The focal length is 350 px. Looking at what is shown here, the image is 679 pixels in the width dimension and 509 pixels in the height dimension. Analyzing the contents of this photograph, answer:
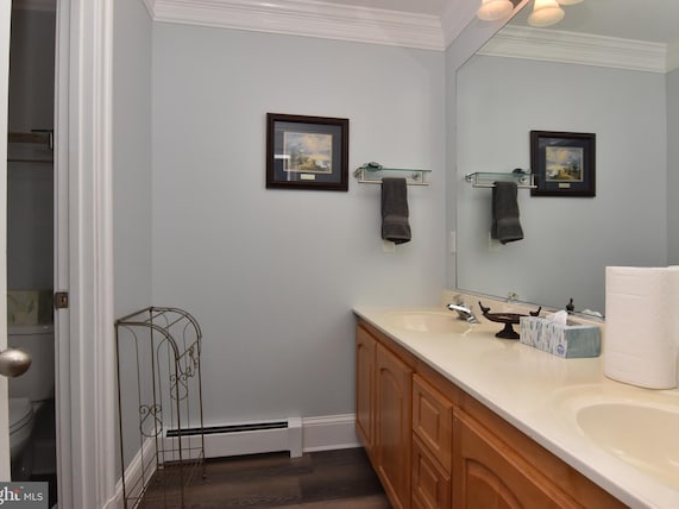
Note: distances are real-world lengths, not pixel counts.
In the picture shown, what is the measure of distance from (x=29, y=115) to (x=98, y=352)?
1.19 m

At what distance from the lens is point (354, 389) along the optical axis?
2.01 meters

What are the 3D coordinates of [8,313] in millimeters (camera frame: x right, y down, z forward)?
(-1431, 255, 1560)

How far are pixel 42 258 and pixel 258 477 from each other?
144cm

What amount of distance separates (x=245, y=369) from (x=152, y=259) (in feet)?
2.45

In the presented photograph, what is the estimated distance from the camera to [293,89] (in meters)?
1.94

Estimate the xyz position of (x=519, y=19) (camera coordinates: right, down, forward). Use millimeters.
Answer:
(797, -1041, 1552)

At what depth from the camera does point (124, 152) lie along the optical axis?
4.91 feet

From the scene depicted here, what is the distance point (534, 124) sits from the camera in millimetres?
1520

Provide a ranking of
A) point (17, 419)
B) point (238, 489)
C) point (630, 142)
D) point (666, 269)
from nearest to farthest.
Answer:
1. point (666, 269)
2. point (630, 142)
3. point (17, 419)
4. point (238, 489)

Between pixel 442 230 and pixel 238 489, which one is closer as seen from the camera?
pixel 238 489

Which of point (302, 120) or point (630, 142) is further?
point (302, 120)

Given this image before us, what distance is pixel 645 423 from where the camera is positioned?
72cm

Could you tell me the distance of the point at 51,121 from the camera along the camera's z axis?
1.69m

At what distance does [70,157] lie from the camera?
126cm

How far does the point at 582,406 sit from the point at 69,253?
1586 millimetres

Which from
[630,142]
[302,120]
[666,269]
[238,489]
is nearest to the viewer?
[666,269]

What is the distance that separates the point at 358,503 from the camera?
1533 millimetres

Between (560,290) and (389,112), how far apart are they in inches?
51.6

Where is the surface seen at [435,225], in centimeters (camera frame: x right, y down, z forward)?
(57, -17, 209)

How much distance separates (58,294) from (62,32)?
0.91m

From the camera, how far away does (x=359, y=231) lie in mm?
2016

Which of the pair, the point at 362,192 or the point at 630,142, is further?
the point at 362,192
